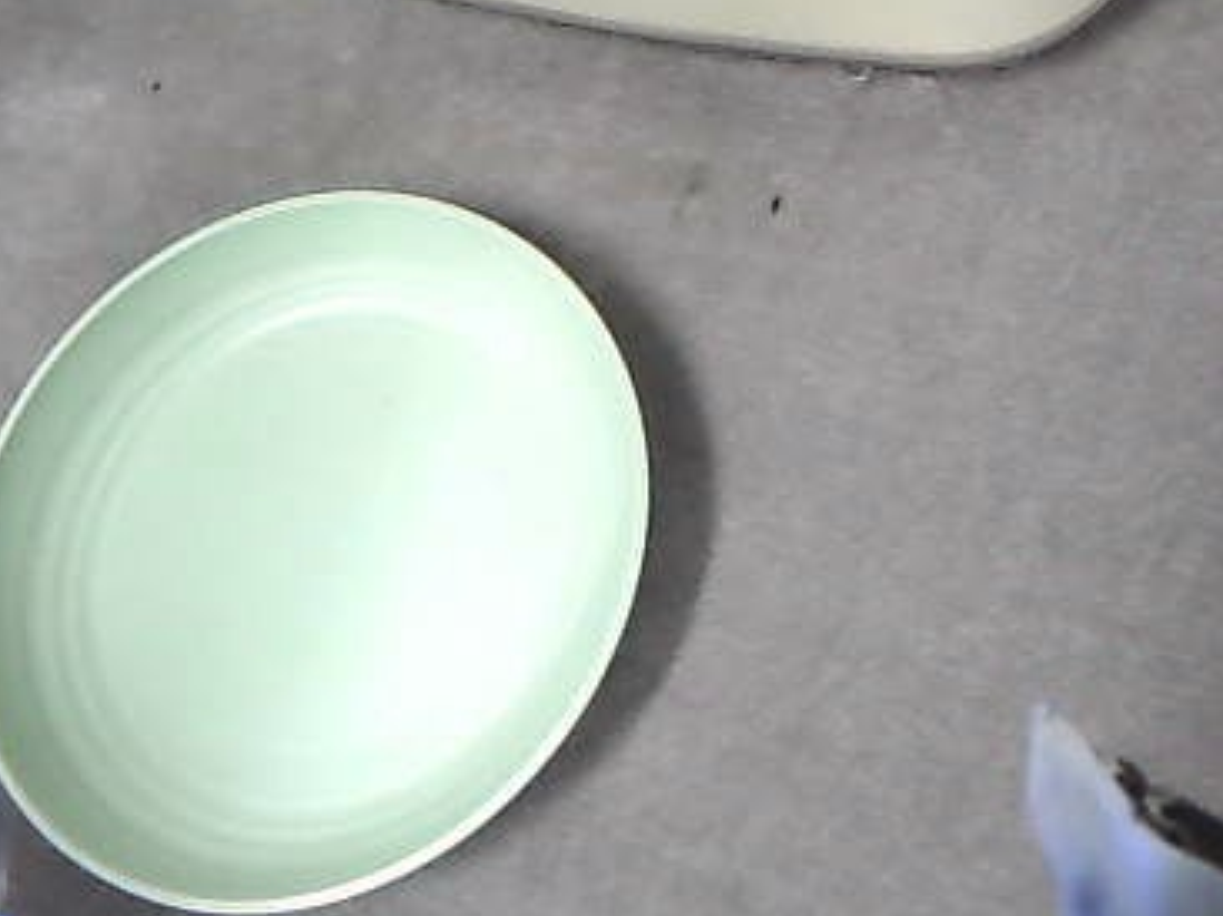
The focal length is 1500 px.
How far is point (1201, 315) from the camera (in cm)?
36.7
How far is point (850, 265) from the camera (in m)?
0.399
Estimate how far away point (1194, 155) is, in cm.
38.1
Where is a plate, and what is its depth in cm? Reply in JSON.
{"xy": [309, 529], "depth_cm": 41.6}
